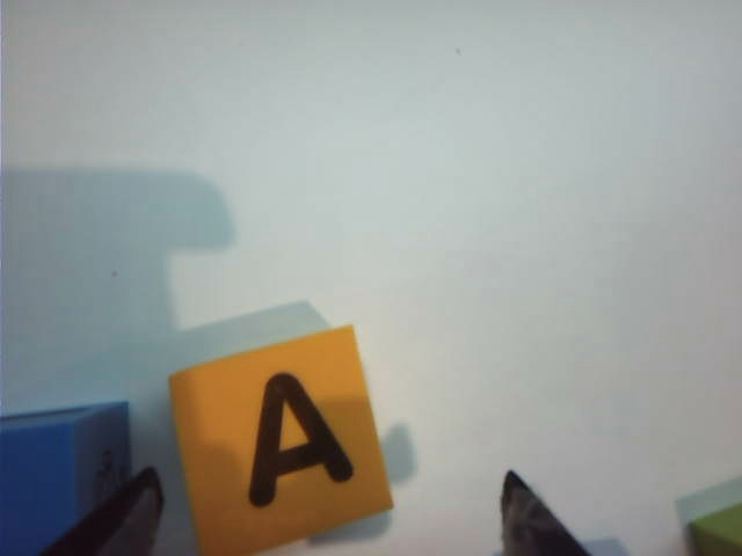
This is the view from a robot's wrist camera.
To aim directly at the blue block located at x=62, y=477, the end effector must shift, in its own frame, down.
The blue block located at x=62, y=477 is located 3 inches from the end effector's fingertips.
